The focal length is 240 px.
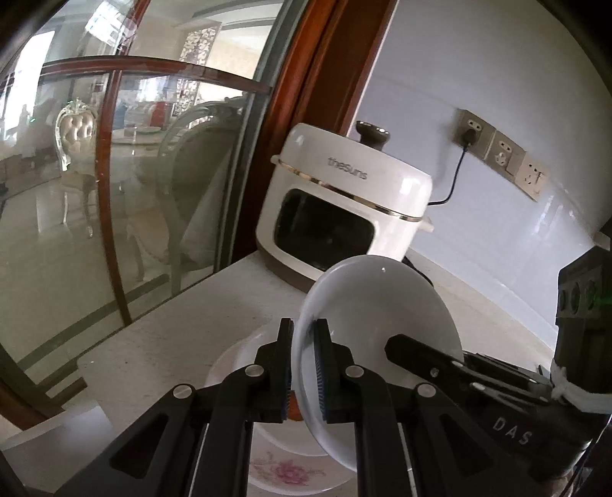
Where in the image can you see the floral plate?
(283,466)

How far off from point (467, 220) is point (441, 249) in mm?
101

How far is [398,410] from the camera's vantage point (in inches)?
2.42

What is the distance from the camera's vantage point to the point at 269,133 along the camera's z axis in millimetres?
425

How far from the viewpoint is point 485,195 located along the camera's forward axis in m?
0.404

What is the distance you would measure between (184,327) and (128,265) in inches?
7.97

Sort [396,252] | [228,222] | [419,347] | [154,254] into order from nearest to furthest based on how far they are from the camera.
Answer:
[419,347] < [396,252] < [154,254] < [228,222]

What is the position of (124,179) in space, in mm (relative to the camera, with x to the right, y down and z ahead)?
(-262, -118, 253)

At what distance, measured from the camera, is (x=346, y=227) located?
278 mm

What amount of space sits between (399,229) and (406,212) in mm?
23

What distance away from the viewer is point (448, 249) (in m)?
0.497

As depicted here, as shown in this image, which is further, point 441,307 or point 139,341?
point 139,341

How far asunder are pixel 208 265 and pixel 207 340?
39.9cm

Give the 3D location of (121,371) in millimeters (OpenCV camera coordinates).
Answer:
(-181, 111, 160)

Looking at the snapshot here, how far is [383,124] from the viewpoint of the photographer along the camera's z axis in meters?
0.463

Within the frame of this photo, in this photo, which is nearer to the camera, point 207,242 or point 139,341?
point 139,341

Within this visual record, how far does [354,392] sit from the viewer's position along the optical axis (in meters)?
0.069

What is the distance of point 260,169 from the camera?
1.523ft
